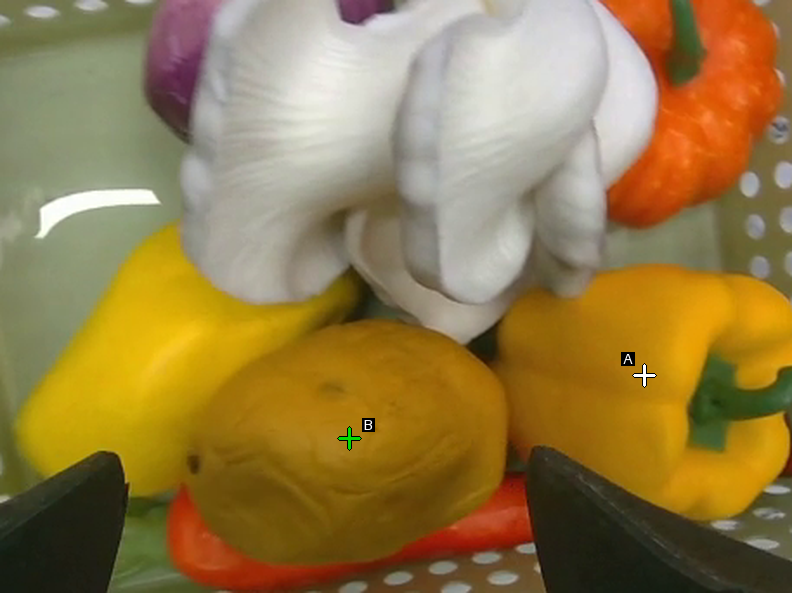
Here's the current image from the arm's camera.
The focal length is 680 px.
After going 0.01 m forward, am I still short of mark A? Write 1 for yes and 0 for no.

1

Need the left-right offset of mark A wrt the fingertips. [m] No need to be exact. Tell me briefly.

The lateral offset of mark A from the gripper fingertips is 0.08 m right.

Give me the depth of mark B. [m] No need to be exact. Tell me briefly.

From the viewpoint of this photo, mark B is 0.16 m away.

